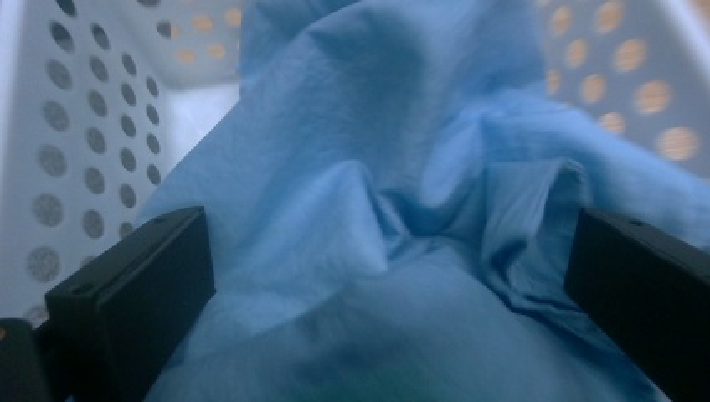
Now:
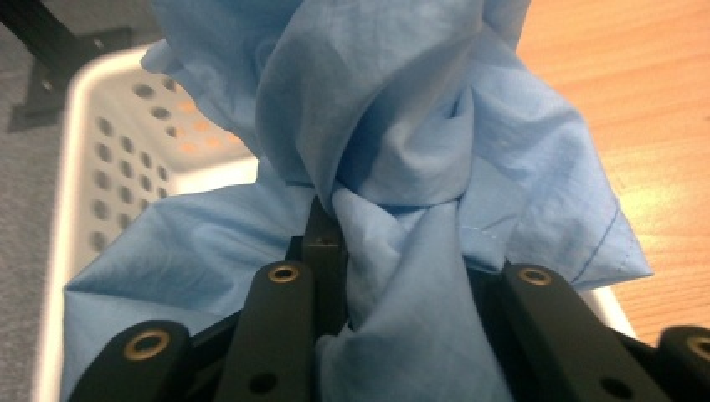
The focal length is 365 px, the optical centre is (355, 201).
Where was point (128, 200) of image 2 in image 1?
[101, 110]
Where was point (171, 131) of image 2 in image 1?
[164, 27]
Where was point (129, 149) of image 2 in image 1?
[104, 45]
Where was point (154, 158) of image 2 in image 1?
[140, 64]
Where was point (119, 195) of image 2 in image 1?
[89, 102]
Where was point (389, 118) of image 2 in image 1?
moved
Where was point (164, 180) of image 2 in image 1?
[154, 96]
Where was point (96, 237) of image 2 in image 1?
[50, 153]
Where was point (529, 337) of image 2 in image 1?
on the gripper
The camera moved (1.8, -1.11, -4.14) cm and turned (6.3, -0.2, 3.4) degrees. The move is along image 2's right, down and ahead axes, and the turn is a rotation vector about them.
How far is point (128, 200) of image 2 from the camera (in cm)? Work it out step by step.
In image 1: (101, 110)
Lens distortion: small
Corrected for the turn = (101, 110) rotated by (-6.3, 0.2, -3.4) degrees = (104, 167)
Parallax in y = 167 - 200 = -33 px
Pixels from centre = 167 - 201 = -34 px
Depth = (focal length * move down - pixels from centre * move ahead) / parallax = (365 * (-1.11) - (-34) * (-4.14)) / (-33) = (-405.15 - 140.76) / (-33) = -545.91 / (-33) = 16.5 cm
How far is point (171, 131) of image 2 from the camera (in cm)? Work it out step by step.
In image 1: (164, 27)
Lens distortion: small
Corrected for the turn = (164, 27) rotated by (-6.3, 0.2, -3.4) degrees = (165, 85)
Parallax in y = 85 - 131 = -46 px
Pixels from centre = 85 - 201 = -116 px
Depth = (focal length * move down - pixels from centre * move ahead) / parallax = (365 * (-1.11) - (-116) * (-4.14)) / (-46) = (-405.15 - 480.24) / (-46) = -885.39 / (-46) = 19.2 cm
